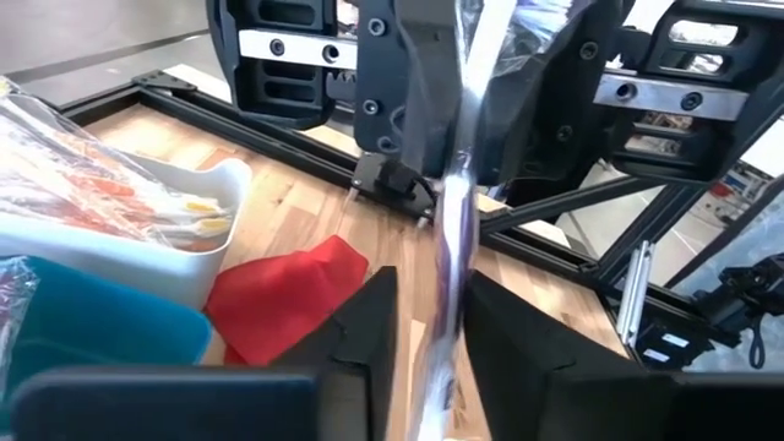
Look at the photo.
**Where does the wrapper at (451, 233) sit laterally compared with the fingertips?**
That's 0.1 inches to the right.

